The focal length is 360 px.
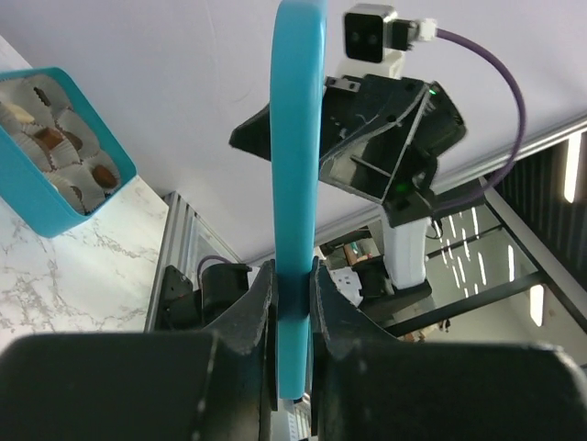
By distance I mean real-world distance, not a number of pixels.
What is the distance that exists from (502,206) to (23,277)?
15.457ft

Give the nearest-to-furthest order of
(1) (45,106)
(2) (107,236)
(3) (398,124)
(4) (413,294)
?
(3) (398,124), (1) (45,106), (2) (107,236), (4) (413,294)

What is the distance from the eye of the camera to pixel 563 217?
343.3 cm

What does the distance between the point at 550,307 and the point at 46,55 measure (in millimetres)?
4587

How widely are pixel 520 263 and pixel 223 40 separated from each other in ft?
14.491

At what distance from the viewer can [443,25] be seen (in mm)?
632

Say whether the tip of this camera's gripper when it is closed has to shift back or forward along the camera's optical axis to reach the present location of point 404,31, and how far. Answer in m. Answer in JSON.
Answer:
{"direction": "forward", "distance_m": 0.165}

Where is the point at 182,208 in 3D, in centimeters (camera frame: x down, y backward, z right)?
(-3.0, -79.2, -25.8)

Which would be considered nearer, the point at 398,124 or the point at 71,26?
the point at 398,124

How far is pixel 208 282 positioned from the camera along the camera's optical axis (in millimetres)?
540

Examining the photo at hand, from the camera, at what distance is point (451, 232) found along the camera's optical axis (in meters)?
4.435

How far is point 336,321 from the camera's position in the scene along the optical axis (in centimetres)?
8.3

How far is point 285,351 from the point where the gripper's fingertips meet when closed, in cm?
3.3

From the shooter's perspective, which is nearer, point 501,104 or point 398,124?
point 398,124

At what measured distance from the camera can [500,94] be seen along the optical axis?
745 millimetres

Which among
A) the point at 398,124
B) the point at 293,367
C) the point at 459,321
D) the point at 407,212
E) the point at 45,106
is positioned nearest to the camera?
the point at 293,367

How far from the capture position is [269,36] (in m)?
0.617

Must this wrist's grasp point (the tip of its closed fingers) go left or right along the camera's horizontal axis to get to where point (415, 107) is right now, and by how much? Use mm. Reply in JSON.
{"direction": "right", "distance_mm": 95}

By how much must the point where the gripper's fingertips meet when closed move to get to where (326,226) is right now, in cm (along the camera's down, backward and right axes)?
(-0.6, -78.7, 7.2)

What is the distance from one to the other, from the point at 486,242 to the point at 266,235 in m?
4.052

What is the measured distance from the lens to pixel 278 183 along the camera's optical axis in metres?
0.103

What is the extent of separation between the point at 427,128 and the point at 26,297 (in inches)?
18.12

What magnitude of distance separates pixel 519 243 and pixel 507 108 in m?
3.923

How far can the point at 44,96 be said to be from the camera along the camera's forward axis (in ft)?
1.629

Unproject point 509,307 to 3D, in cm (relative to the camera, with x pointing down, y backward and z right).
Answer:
(95.7, -398.8, 235.6)

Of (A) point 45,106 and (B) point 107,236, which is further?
(B) point 107,236

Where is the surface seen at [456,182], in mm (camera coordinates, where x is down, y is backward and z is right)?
(-94, -855, 375)
